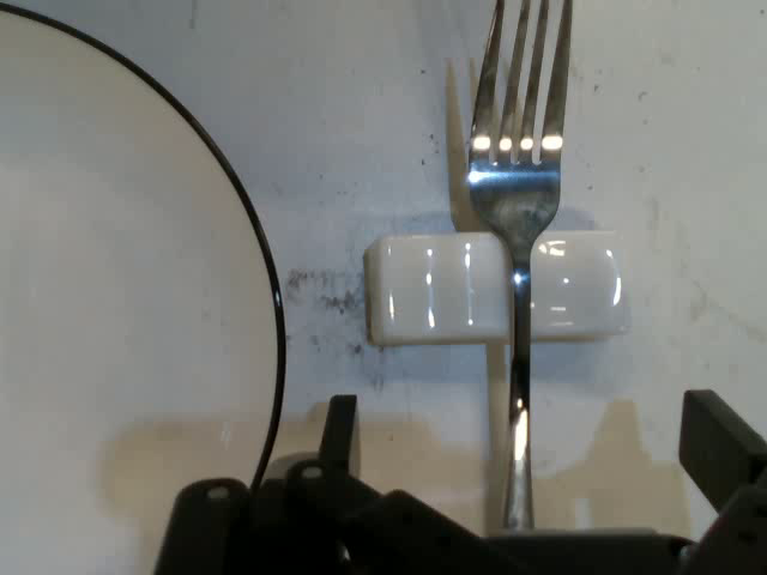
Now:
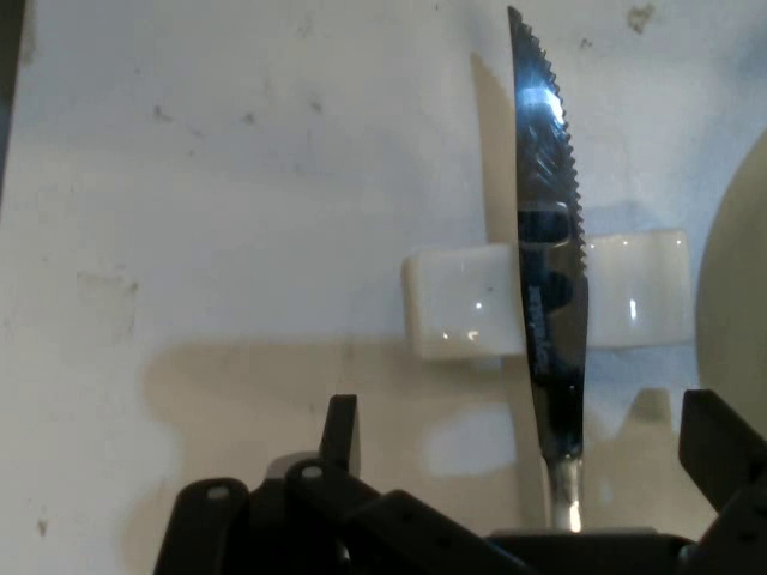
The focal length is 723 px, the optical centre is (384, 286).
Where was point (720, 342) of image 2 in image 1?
out of view
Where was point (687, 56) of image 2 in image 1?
out of view
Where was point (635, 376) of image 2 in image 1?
out of view
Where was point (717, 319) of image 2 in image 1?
out of view
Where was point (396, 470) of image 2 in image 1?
out of view
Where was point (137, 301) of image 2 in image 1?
out of view
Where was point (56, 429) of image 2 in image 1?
out of view
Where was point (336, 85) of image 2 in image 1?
out of view
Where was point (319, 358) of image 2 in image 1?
out of view
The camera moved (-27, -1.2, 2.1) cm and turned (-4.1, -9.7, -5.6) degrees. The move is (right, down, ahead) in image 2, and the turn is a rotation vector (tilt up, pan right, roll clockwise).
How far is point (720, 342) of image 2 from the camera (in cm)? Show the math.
Match in image 1: out of view, so can't triangulate
Estimated depth: about 21.1 cm
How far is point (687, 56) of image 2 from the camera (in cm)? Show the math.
Match in image 1: out of view, so can't triangulate
Estimated depth: about 21.4 cm
